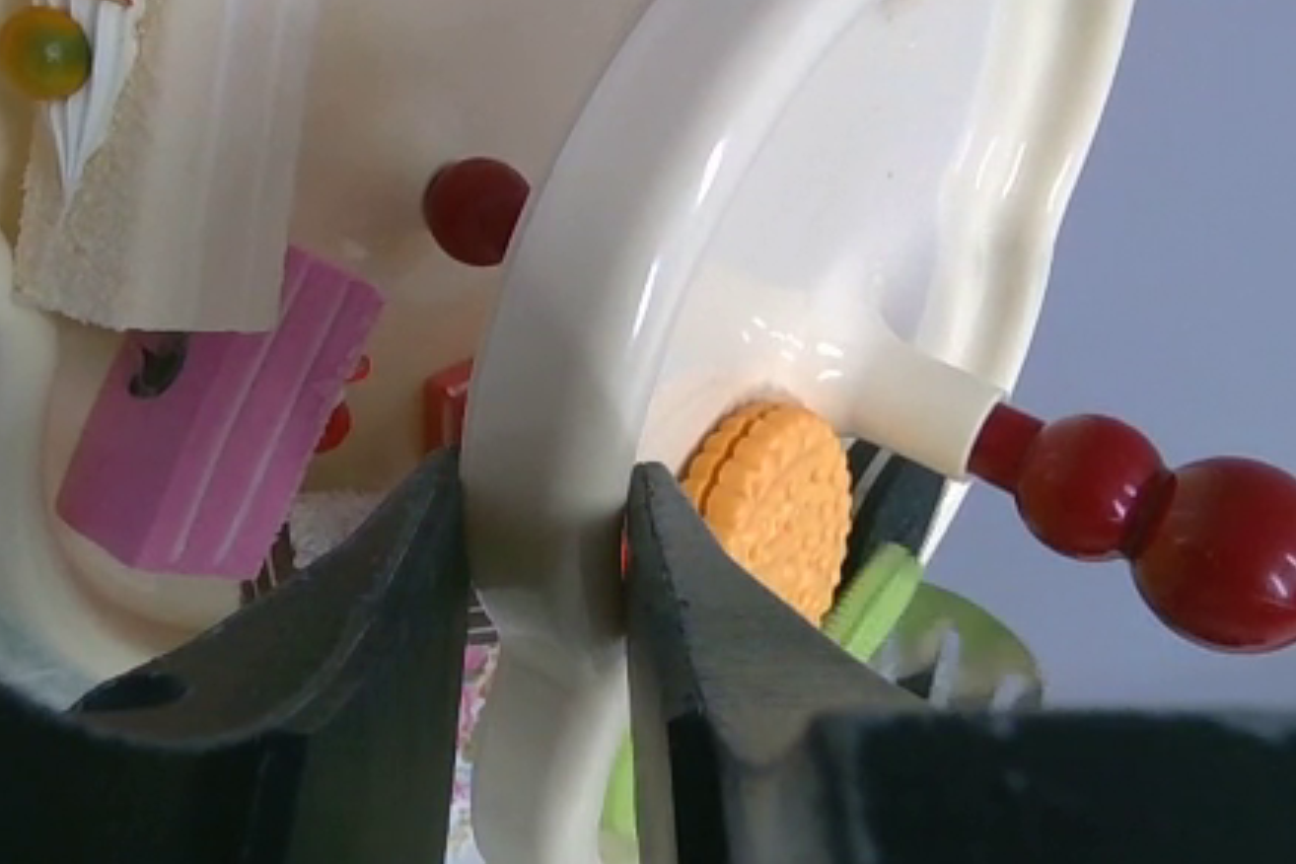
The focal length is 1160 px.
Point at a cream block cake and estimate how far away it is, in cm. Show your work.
Location: (161, 176)
Opposite edges: (49, 106), (299, 132)
Apparent size = √((299 - 49)² + (132 - 106)²) = 251 px
Physical size ≈ 3.9 cm
Distance from the camera = focal length × physical size / apparent size = 1160 × 3.9 / 251 = 18.0 cm
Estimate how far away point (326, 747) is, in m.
0.072
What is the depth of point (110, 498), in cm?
21.3
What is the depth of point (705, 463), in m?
0.173
